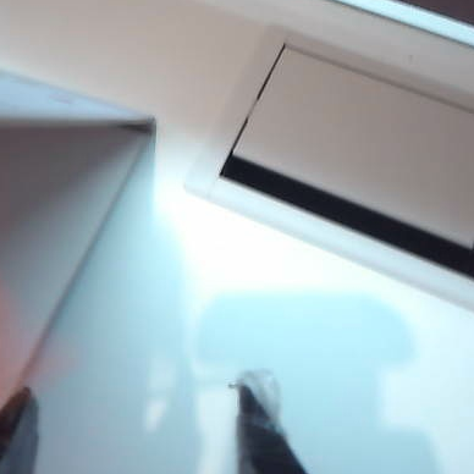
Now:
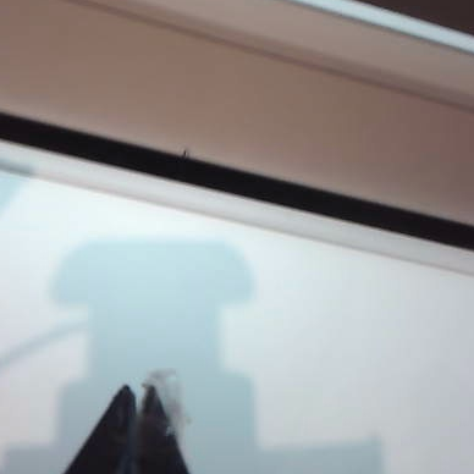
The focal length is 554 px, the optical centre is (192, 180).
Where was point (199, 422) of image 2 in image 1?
out of view
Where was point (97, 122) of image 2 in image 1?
[374, 198]
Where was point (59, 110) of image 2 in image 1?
[337, 180]
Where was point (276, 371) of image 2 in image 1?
out of view
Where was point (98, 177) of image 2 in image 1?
[371, 255]
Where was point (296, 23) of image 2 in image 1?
out of view
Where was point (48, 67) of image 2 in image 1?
[330, 137]
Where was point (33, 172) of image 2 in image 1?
[307, 238]
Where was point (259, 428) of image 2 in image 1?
out of view
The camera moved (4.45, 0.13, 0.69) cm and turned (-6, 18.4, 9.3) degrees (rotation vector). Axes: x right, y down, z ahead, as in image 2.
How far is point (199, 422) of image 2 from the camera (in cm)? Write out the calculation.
In image 1: out of view, so can't triangulate
Depth by eye ≈ 23.2 cm
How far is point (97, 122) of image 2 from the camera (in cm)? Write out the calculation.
In image 1: (374, 198)
Lens distortion: small
Corrected for the turn = (374, 198) rotated by (6, -18.4, -9.3) degrees = (187, 126)
Parallax in x = 187 - 97 = 90 px
Pixels from centre = 187 - 192 = -5 px
Depth = (focal length * move right - pixels from centre * move ahead) / parallax = (554 * 4.45 - (-5) * 0.69) / 90 = (2465.3 - (-3.45)) / 90 = 2468.75 / 90 = 27.4 cm
